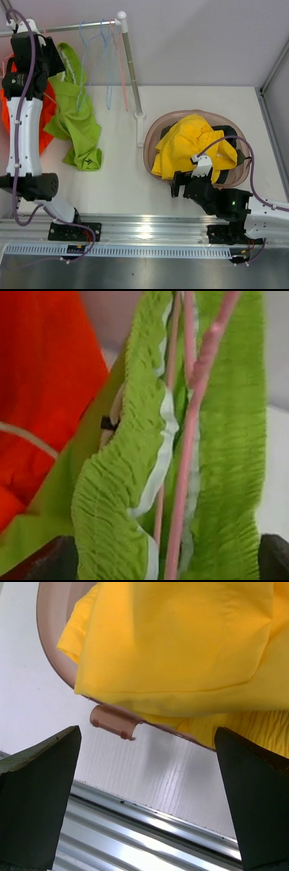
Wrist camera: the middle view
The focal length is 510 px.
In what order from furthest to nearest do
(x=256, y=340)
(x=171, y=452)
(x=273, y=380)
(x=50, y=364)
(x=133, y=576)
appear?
(x=273, y=380) > (x=50, y=364) > (x=256, y=340) > (x=171, y=452) > (x=133, y=576)

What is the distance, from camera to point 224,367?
0.38 metres

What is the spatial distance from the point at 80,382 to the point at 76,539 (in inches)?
14.99

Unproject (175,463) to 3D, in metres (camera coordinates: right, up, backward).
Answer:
(0.020, -0.017, -0.305)

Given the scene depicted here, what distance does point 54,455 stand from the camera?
1.783 feet

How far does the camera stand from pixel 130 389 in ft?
0.86

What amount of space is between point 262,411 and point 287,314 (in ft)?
0.63

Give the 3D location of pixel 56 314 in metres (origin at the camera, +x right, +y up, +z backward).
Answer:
(-0.081, 0.111, -0.486)

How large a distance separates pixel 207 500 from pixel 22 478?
0.27 metres

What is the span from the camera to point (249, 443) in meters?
0.37

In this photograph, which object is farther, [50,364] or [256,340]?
[50,364]

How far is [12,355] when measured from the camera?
0.46 m

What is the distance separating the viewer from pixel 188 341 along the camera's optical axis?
33.6 centimetres

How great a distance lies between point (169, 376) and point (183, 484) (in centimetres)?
7.3

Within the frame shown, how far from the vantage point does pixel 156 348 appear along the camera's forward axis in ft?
1.02

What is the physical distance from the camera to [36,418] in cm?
55.0

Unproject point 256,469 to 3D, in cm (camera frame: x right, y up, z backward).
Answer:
(8.0, -2.4, -35.6)

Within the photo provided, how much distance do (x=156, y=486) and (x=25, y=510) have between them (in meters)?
0.29

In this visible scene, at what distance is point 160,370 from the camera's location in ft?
1.05

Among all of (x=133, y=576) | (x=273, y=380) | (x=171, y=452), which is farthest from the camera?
(x=273, y=380)

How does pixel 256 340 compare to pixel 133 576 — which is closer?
pixel 133 576

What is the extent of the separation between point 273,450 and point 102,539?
1.449 ft

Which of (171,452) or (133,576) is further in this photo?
(171,452)
